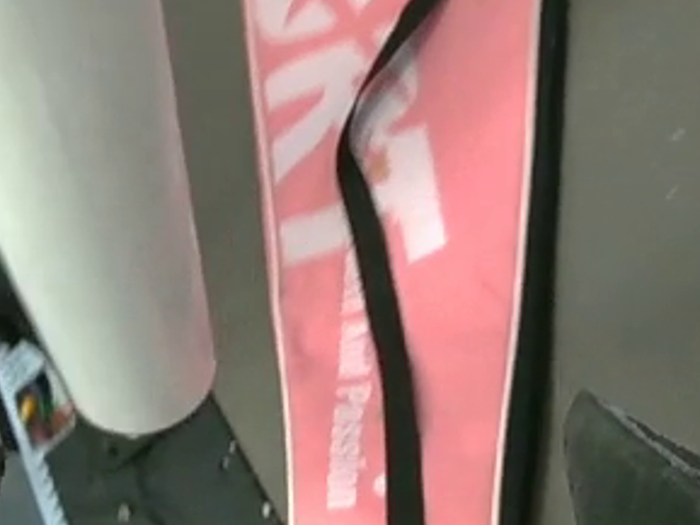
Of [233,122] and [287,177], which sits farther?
[233,122]

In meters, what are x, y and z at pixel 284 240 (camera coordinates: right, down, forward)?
(-0.039, -0.013, 0.565)

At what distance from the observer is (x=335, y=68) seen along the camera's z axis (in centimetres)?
60.5

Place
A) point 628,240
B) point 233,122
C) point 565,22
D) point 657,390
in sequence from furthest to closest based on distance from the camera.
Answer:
point 233,122
point 565,22
point 628,240
point 657,390

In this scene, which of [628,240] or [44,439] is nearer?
[628,240]

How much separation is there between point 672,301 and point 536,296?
6.4 cm

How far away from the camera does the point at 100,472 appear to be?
55.3cm

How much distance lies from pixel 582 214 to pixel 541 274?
39mm

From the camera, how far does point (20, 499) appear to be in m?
0.573

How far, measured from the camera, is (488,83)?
550 mm

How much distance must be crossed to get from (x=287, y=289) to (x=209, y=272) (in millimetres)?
67

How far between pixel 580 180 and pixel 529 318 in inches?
3.31

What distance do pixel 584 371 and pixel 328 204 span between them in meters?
0.183

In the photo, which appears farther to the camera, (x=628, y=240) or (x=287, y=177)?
(x=287, y=177)

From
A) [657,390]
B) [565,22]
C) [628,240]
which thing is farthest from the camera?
[565,22]

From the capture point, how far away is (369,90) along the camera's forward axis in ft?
1.913

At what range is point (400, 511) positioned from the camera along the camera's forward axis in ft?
1.460

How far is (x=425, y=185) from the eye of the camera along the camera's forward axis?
53.5 cm

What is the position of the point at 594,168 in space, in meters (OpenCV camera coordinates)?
(0.128, -0.049, 0.505)

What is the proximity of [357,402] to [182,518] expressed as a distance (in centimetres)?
12.1

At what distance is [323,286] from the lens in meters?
0.539

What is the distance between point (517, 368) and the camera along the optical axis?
0.460m

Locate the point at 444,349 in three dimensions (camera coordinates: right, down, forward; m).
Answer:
(0.047, 0.044, 0.482)
